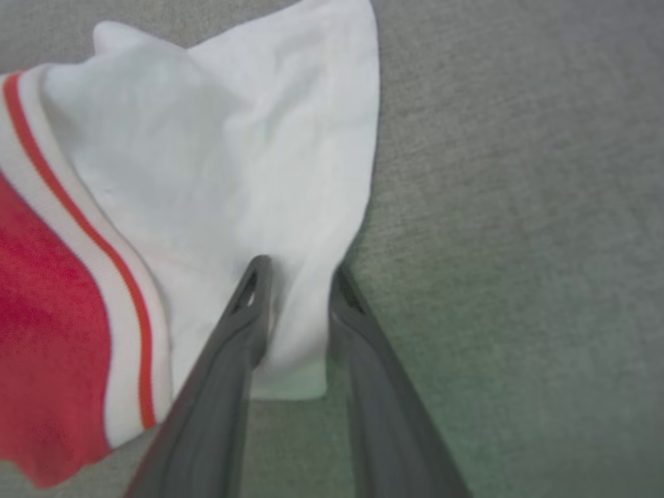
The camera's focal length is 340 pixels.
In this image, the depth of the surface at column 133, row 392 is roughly 3.9 inches.
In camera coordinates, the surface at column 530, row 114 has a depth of 4.1 inches.
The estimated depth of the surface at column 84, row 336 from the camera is 4.1 inches.
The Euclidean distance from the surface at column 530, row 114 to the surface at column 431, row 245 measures 1.9 inches.
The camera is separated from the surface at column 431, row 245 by 4.0 inches.
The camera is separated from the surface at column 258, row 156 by 4.2 inches.
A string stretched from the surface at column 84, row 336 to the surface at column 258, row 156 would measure 3.3 inches.
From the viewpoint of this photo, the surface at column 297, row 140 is 4.2 inches away.
